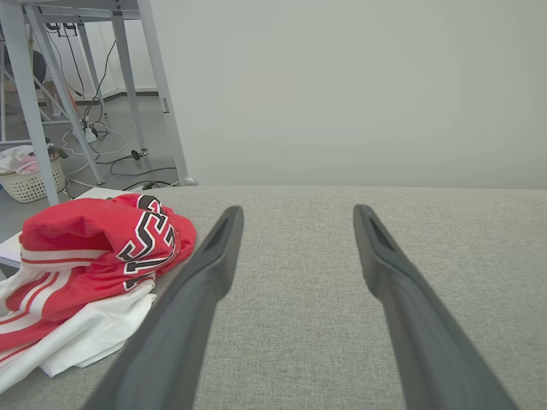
From the viewpoint of this photo, the point at (382, 330) is 9 in away.
In the comparison between the point at (53, 262) and the point at (501, 44), the closer to the camera is the point at (53, 262).
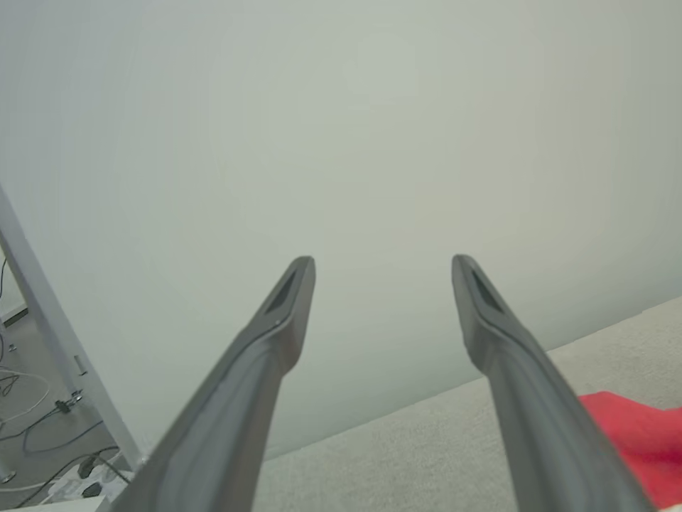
From the viewpoint of this photo, the point at (321, 414) is 24 in away.
In the comparison between the point at (95, 203) and the point at (548, 318), the closer to the camera is the point at (95, 203).
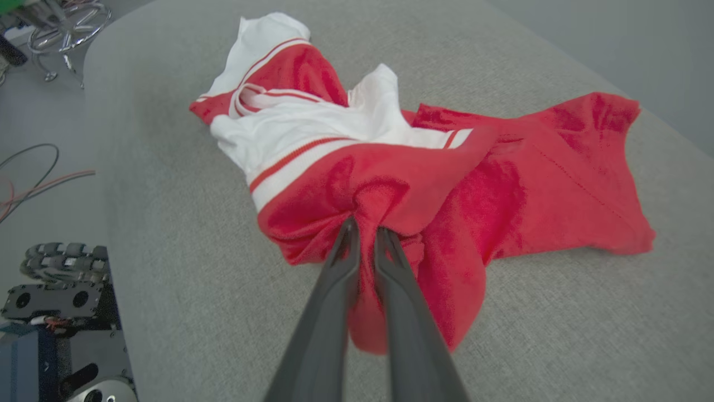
From the viewpoint of this photo, the point at (496, 348) is 6 in away.
In the comparison between the point at (195, 47) and the point at (622, 265), the closer to the camera is the point at (622, 265).
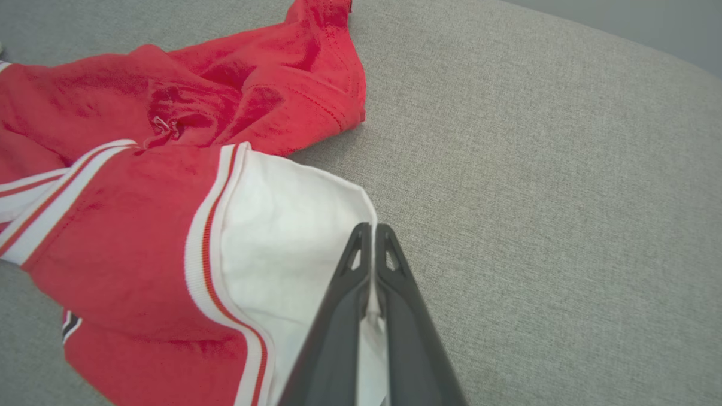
From the viewpoint of this photo, the point at (82, 117) is 8 in away.
In the comparison between the point at (272, 123) and the point at (407, 40), the closer to the camera is the point at (272, 123).
